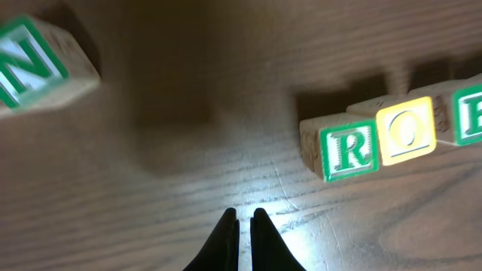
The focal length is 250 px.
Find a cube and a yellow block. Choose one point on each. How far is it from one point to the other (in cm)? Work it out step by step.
Cube: pixel (339, 135), depth ~ 11.9 cm
Yellow block: pixel (405, 126), depth ~ 12.2 cm
Offset in the image plane ~ 3.5 cm
Depth offset = 12.2 - 11.9 = 0.3 cm
Total distance = sqrt(offset in the image plane**2 + depth offset**2) = sqrt(3.5**2 + 0.3**2) = 3.5 cm
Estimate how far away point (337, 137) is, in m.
0.12
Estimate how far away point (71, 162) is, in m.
0.14
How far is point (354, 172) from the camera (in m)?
0.12
